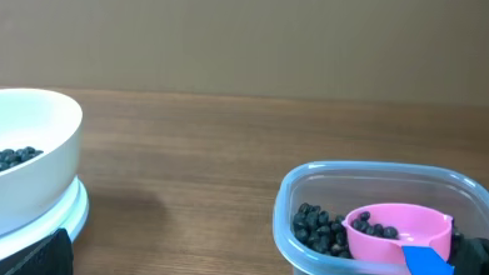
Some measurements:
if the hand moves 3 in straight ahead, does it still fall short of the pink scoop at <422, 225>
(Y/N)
Y.

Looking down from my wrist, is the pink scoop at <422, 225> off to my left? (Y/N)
N.

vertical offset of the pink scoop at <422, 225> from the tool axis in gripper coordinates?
Down 5.6 in.

